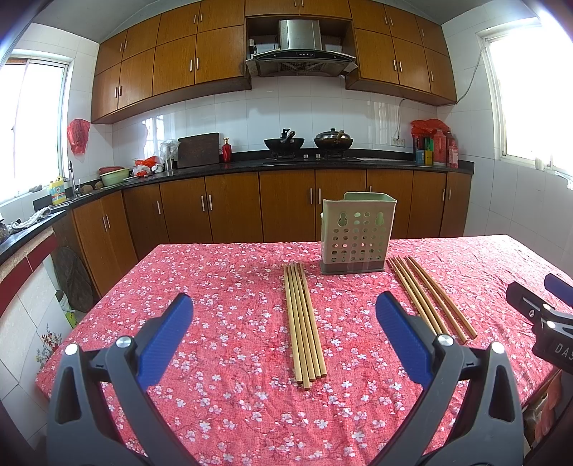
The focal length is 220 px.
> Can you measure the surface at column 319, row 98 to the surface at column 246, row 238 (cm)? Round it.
about 141 cm
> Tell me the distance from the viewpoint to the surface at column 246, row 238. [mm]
about 1584 mm
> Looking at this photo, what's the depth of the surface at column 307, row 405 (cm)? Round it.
about 17 cm
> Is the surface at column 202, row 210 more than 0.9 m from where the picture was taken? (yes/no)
yes
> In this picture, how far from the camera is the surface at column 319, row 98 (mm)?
about 1731 mm
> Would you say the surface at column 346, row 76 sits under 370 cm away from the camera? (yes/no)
yes
